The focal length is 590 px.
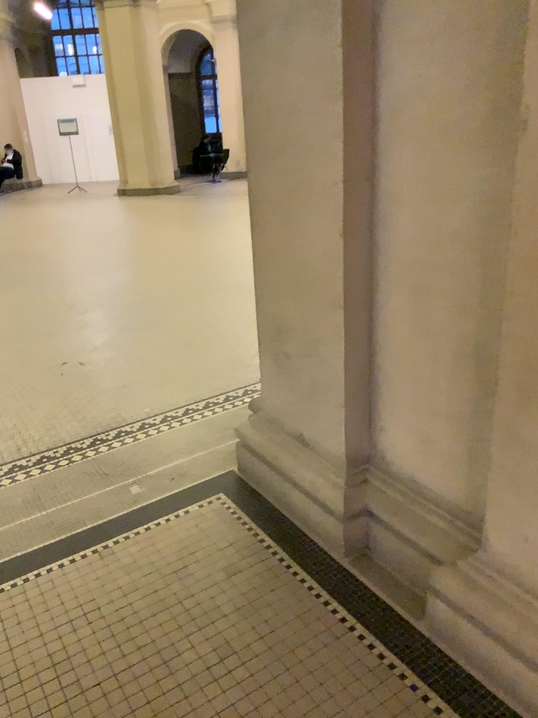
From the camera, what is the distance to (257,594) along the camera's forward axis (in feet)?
6.13

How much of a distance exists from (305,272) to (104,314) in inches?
128

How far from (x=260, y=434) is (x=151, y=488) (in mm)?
521

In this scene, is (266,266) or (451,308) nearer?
(451,308)

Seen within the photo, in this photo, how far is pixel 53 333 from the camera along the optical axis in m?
4.45

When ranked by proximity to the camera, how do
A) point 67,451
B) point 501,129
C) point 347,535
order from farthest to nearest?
1. point 67,451
2. point 347,535
3. point 501,129

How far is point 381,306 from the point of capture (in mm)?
1834

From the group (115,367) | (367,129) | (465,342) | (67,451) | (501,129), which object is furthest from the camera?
(115,367)

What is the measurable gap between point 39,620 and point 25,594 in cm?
14

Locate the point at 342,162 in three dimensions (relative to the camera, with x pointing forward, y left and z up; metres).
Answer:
(1.71, -0.21, 0.54)

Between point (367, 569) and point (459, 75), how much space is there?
1.48 meters

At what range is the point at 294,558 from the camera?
202cm

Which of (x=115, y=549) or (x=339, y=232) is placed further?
(x=115, y=549)

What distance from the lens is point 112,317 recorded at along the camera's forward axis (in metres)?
4.77

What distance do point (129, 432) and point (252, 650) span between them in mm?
1509

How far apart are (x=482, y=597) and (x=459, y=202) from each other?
1.01 meters

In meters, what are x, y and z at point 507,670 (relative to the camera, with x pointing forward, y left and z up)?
(1.46, -0.59, -0.78)

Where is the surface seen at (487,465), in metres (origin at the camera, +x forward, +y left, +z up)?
(1.52, -0.56, -0.29)

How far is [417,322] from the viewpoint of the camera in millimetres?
1710

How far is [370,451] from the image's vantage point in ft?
6.72

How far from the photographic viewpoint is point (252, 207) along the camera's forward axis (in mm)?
2111

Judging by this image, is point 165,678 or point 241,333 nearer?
point 165,678

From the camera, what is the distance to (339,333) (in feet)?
6.17
